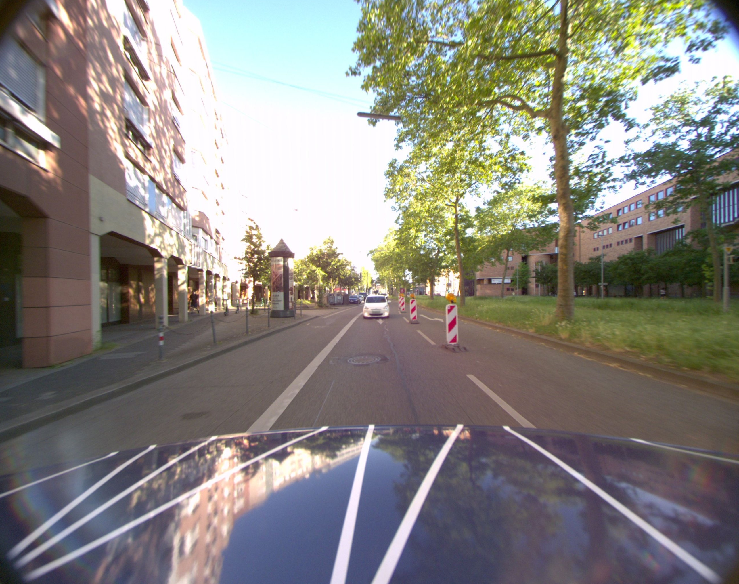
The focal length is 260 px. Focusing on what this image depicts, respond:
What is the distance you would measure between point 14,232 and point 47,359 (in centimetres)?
314

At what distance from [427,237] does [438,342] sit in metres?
21.1

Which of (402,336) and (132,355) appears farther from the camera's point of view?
(402,336)

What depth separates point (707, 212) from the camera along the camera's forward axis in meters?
14.3

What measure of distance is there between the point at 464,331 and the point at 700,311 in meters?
12.6

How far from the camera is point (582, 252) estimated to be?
7119 cm

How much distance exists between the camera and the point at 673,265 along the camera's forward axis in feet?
87.3

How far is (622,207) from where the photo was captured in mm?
56308

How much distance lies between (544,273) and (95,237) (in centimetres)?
5559

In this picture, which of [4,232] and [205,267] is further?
[205,267]

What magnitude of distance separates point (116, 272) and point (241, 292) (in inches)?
1415

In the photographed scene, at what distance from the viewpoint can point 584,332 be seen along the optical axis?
665cm

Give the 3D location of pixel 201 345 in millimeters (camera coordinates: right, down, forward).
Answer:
(-5477, 1751, 8590)

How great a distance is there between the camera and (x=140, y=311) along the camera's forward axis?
14959 millimetres

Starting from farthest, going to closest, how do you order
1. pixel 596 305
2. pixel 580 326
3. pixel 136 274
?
pixel 596 305 → pixel 136 274 → pixel 580 326

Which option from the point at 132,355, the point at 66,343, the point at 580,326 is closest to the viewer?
the point at 66,343

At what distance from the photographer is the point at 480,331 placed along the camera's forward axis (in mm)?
10679

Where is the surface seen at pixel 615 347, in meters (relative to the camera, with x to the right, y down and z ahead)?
(5.36, 1.20, 5.64)

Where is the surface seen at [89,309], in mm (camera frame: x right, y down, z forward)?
(-7205, 444, 6811)

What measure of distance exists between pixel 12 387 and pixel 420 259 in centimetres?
2804

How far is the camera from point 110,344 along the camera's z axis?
8.74 meters

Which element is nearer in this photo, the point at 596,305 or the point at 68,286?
the point at 68,286

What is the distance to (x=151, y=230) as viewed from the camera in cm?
1052
